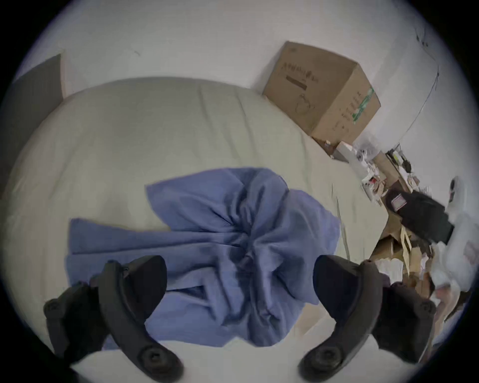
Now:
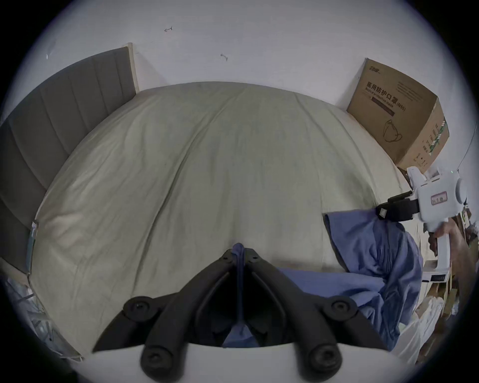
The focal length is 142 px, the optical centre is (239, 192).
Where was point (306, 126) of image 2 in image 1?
[187, 105]
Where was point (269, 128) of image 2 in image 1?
[143, 112]
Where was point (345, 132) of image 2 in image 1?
[238, 107]
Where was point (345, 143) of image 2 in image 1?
[230, 115]
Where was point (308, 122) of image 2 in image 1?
[193, 102]
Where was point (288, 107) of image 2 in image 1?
[180, 92]
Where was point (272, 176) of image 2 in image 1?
[122, 150]
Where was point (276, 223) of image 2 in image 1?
[111, 185]
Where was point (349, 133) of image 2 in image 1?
[244, 108]
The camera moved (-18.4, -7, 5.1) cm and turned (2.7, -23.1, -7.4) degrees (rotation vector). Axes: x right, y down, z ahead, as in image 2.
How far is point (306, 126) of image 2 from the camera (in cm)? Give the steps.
In image 1: (187, 105)
Lens distortion: too large to triangulate
Estimated depth: about 40.0 cm
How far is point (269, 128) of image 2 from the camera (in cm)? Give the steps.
In image 1: (143, 112)
Lens distortion: too large to triangulate
Estimated depth: about 35.3 cm
